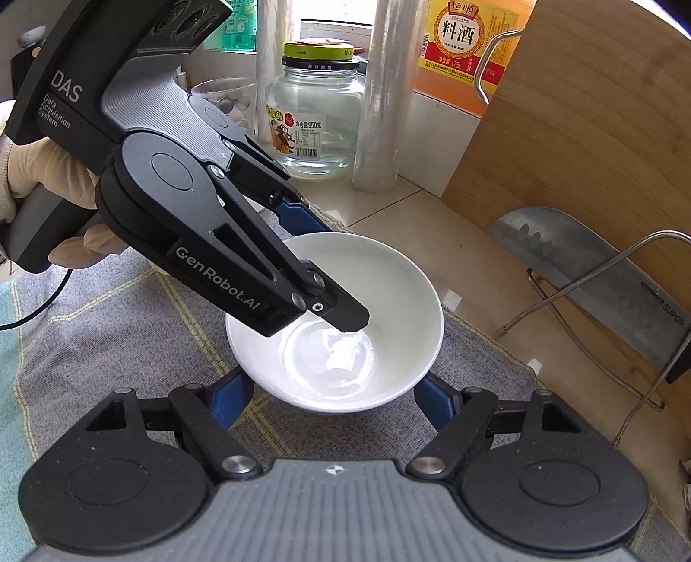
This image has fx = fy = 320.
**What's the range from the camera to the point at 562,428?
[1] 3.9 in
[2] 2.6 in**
2

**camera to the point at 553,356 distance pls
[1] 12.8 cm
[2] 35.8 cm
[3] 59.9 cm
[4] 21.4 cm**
4

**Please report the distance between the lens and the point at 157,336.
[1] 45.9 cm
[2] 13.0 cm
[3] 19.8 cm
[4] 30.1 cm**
3

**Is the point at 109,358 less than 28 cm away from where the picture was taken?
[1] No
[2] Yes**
2

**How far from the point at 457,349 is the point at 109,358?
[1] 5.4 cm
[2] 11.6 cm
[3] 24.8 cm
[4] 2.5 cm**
3

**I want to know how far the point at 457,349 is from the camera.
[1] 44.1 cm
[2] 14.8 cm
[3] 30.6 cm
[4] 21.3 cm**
4

